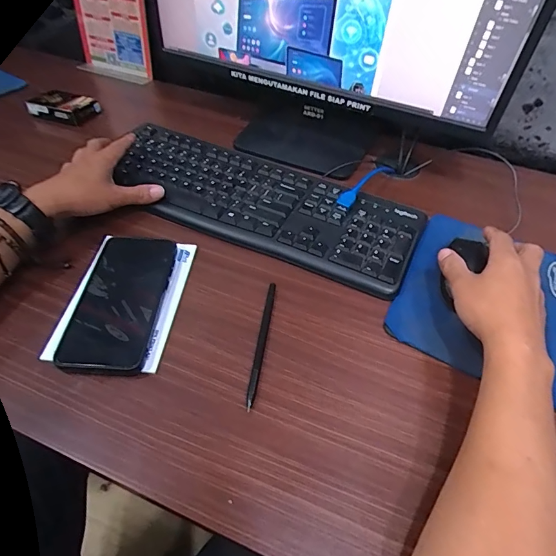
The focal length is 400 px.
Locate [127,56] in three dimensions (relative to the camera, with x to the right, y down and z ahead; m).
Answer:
(-0.303, -0.445, 0.794)

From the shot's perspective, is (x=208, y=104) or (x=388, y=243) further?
(x=208, y=104)

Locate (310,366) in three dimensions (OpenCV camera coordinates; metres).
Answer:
(0.031, 0.084, 0.374)

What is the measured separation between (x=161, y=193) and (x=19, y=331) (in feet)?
0.728

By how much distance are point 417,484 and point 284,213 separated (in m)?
0.316

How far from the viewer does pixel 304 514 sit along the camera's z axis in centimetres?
29.3

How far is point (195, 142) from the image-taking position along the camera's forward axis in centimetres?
56.9

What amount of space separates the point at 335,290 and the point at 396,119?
0.295 meters

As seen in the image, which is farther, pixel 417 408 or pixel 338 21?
pixel 338 21

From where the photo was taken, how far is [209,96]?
2.354ft

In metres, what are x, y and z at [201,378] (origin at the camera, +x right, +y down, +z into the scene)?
(-0.070, 0.092, 0.362)

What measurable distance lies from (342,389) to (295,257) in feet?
0.521

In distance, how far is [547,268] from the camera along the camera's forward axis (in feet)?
1.519

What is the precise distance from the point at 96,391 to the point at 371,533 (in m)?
0.253

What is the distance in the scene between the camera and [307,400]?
1.155ft

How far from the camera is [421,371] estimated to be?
37.2 centimetres

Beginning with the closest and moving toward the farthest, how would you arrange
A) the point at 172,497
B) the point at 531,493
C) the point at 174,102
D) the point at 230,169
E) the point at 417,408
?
the point at 531,493
the point at 172,497
the point at 417,408
the point at 230,169
the point at 174,102

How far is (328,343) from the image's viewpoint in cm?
38.9

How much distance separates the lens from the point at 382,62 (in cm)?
50.2

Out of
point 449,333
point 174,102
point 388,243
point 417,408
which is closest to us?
point 417,408

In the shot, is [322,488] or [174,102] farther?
[174,102]

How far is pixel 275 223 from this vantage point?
1.557ft

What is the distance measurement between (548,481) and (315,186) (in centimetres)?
38.7
